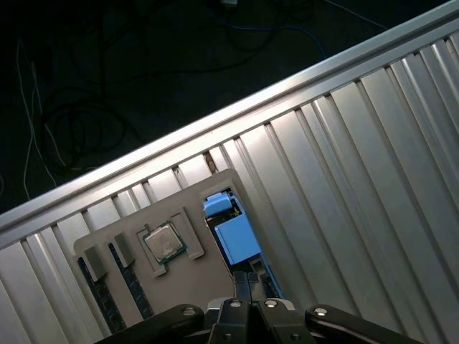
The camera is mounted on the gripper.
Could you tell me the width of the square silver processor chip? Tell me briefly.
Just about 34 mm.
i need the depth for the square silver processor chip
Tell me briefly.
About 314 mm from the camera.
